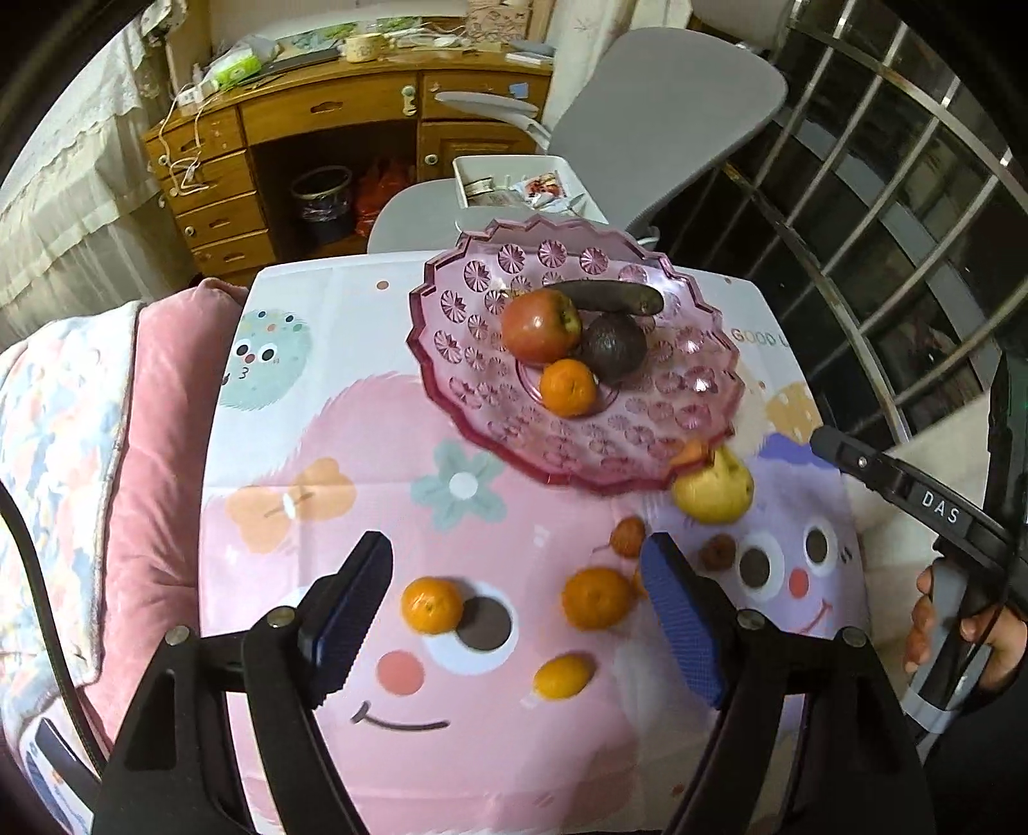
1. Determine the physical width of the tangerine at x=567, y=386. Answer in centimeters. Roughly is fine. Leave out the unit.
5
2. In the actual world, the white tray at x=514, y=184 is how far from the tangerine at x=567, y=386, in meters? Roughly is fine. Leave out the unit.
0.68
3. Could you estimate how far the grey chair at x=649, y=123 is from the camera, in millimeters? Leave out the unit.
455
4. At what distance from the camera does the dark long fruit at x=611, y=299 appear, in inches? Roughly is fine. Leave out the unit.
12
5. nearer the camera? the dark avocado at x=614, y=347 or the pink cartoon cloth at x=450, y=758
pink cartoon cloth
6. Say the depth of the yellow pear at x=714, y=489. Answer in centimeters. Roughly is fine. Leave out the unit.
26
